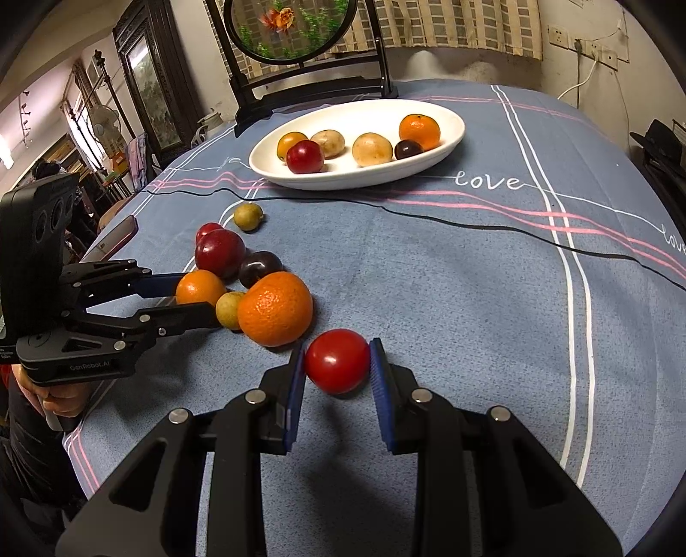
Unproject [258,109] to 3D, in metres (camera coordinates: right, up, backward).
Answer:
(-0.197, 0.414, -0.521)

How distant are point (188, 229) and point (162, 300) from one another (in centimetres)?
10.6

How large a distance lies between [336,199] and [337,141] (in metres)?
0.095

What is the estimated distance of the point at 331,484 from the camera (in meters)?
0.096

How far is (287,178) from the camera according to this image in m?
0.213

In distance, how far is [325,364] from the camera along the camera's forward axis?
10.7 cm

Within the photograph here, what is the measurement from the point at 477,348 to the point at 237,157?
0.402m

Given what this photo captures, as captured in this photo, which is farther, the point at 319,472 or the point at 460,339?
the point at 460,339

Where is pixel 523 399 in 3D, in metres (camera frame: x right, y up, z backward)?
(0.091, -0.059, -0.097)

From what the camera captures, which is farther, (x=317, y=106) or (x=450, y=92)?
(x=317, y=106)

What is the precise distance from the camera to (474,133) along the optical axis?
265 millimetres

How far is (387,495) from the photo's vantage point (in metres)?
0.088

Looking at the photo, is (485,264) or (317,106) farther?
(317,106)

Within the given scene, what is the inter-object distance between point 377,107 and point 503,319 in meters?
0.355

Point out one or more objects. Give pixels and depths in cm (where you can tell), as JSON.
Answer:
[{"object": "black cable", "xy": [473, 227]}, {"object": "red tomato", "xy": [336, 362], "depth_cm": 10.7}, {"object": "phone", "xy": [115, 238], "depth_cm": 33.2}]

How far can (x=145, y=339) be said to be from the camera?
11.6 cm

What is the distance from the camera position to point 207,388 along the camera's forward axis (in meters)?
0.141

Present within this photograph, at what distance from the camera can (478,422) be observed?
6.7 centimetres
